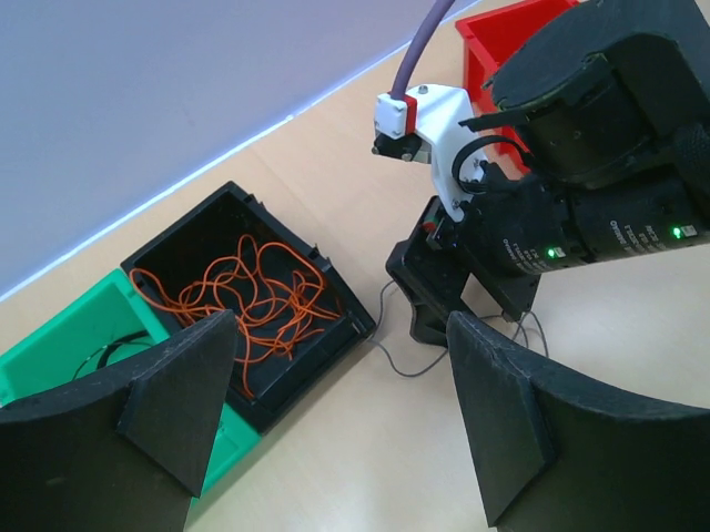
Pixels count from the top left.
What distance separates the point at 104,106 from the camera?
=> The point at 104,106 appears at a camera distance of 415mm.
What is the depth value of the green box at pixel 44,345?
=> Judging by eye, the green box at pixel 44,345 is 342mm from the camera.
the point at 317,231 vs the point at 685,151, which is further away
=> Between the point at 317,231 and the point at 685,151, the one lying at greater depth is the point at 317,231.
